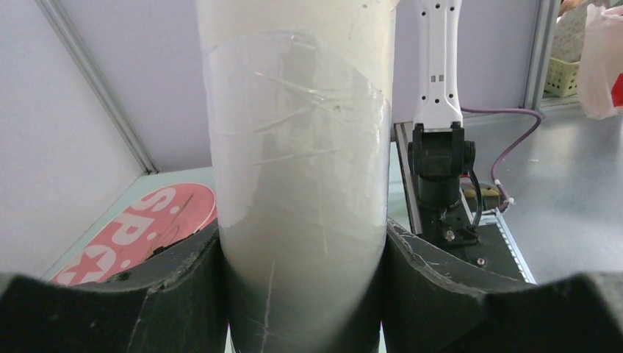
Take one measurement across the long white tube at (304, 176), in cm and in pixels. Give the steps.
Physical span ≈ 4.9 cm
Endpoints: (216, 176), (386, 176)
Span in the image = 386 - 216 = 170 px
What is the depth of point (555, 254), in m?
0.408
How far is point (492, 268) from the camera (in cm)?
40.9
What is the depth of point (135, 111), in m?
0.857
